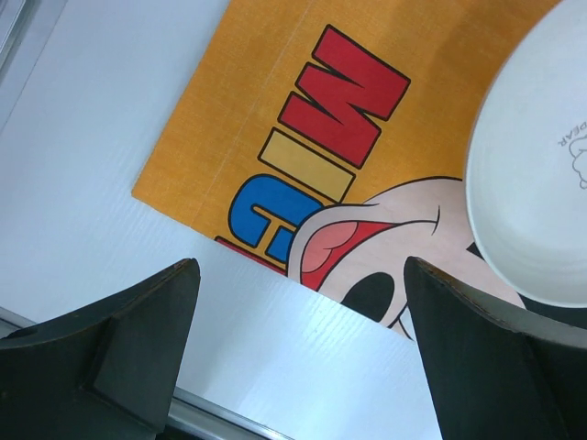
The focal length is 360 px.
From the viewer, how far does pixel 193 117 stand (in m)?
0.256

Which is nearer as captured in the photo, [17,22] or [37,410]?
[37,410]

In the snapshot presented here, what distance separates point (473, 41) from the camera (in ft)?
0.855

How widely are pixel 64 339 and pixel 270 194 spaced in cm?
21.3

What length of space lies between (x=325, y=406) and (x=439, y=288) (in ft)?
0.889

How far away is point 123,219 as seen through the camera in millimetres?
270

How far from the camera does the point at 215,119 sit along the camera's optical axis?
0.845ft

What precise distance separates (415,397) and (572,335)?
311 millimetres

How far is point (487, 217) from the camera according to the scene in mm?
223

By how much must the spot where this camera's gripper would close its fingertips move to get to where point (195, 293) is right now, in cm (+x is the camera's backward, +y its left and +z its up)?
(0.5, 4.2, -1.0)

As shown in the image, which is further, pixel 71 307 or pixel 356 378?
pixel 356 378

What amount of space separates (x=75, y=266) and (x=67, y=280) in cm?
1.4

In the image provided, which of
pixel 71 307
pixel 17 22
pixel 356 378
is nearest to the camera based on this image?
pixel 17 22

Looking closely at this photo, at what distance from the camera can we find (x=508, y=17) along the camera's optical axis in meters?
0.259

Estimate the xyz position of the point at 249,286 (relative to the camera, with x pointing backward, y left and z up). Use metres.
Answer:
(-0.294, 0.040, -0.054)

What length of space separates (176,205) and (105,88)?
0.094 metres

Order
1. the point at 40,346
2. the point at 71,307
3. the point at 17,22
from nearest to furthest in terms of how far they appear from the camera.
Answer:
the point at 40,346 → the point at 17,22 → the point at 71,307

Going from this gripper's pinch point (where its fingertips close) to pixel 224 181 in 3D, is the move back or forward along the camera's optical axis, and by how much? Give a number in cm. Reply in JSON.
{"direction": "forward", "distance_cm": 12.0}

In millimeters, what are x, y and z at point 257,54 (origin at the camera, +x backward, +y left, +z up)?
(-249, 29, 116)

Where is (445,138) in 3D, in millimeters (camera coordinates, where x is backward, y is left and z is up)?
(-277, -114, 64)

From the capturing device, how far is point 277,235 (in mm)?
284

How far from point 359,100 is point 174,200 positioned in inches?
6.18

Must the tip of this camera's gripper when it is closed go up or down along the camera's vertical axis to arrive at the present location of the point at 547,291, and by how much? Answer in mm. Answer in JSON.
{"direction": "down", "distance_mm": 28}

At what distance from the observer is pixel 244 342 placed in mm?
306

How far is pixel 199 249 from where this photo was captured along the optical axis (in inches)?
11.09

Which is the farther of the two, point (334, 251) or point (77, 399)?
point (334, 251)

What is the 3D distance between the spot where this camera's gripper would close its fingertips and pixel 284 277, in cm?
14.8
